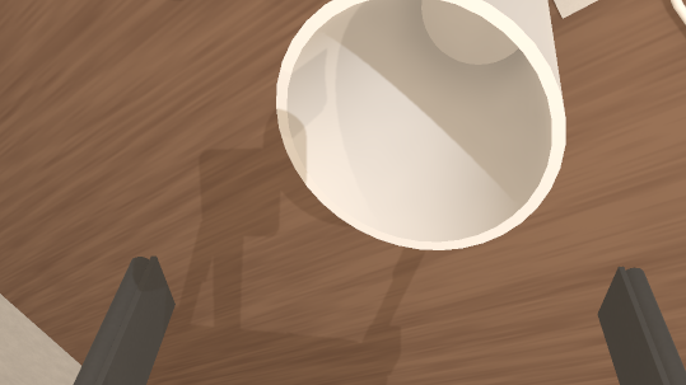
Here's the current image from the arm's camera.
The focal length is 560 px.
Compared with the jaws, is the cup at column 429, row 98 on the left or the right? Right.
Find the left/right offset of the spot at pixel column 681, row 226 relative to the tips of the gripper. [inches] 5 in to the right.
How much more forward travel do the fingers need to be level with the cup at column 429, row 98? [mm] 104 mm.
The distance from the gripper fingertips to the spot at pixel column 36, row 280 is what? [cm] 42 cm.
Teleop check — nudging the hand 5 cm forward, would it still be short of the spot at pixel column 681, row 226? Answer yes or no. Yes.
